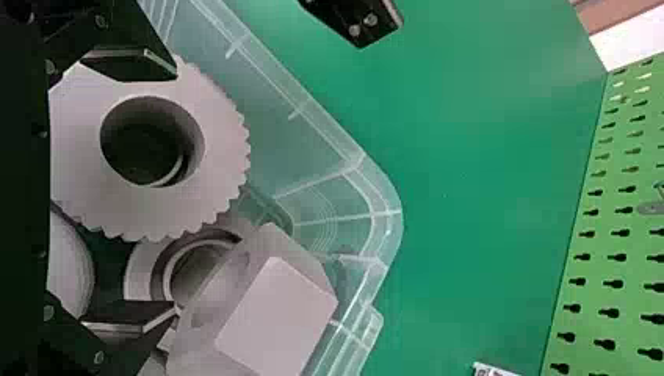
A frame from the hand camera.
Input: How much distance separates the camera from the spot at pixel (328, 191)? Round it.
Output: Roughly 10 in.
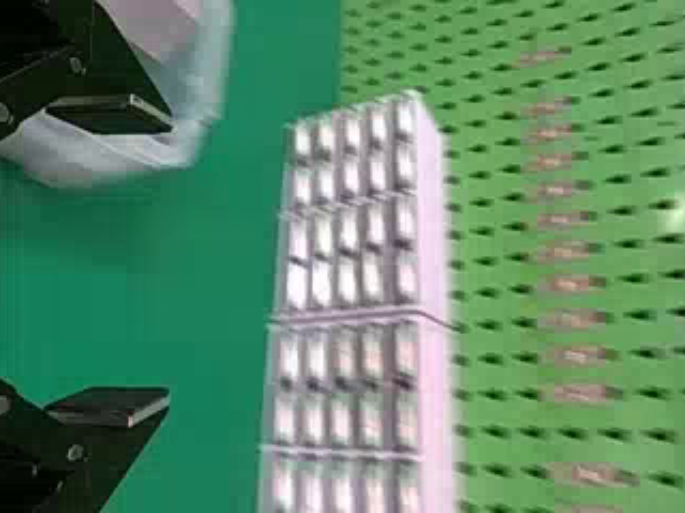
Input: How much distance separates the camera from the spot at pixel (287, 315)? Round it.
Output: Roughly 26 in.
